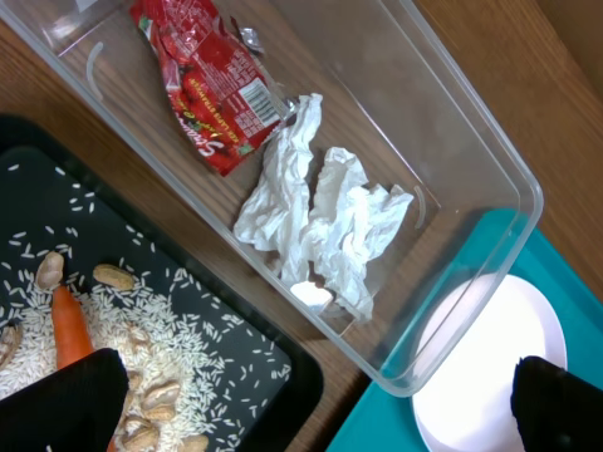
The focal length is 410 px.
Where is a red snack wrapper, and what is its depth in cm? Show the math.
Position in the image: (220, 96)
Endpoints: (168, 95), (245, 48)
Apparent span = sqrt((245 - 168)^2 + (95 - 48)^2) = 90 px
Actual span: about 6.3 cm
Depth = focal length * actual span / apparent span = 410 * 6.3 / 90 = 28.7 cm
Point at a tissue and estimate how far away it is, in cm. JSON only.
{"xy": [273, 219], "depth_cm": 29.7}
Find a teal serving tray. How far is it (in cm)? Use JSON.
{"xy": [378, 428], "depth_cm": 34.9}
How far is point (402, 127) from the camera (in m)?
0.341
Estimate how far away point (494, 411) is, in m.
0.395
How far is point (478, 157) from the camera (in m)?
0.308
